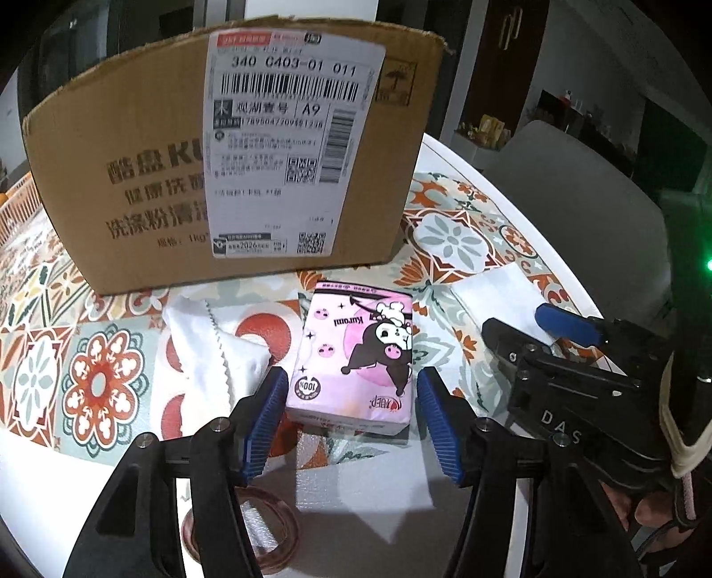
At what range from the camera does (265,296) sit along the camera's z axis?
0.165 meters

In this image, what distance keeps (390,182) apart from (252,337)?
0.115 m

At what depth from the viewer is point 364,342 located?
0.118 meters

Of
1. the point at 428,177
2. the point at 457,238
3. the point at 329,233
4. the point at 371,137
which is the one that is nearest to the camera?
the point at 371,137

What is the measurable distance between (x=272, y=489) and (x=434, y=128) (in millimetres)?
3063

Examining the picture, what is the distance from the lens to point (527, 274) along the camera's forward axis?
0.215 meters

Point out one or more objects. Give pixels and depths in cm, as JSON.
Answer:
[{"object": "cardboard box", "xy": [231, 146], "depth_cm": 10.0}, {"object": "pink tissue pack", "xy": [356, 351], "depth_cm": 11.5}]

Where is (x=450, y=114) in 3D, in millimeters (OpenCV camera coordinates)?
(912, -1761, 2002)

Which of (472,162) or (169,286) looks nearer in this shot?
(169,286)

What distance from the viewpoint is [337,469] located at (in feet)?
0.355

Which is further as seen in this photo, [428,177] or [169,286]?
[428,177]

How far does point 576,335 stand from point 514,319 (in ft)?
0.165

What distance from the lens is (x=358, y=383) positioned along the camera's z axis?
0.343 ft

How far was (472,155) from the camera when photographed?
1794mm

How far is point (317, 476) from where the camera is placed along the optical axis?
0.343 ft

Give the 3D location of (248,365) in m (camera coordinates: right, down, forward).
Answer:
(-0.050, 0.030, 0.123)

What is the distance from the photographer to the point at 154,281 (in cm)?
14.9

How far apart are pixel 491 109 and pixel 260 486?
109.91 inches
